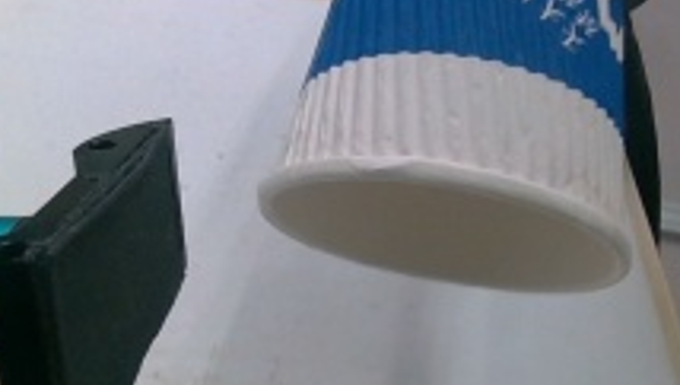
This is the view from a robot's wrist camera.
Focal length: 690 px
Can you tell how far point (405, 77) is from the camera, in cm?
around 8.7cm
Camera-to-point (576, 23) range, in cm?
around 11.1cm
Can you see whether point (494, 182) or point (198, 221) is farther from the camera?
point (198, 221)
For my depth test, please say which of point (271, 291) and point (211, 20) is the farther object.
point (211, 20)
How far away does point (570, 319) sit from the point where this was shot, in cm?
around 26.5cm
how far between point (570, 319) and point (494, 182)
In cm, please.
around 19.5cm
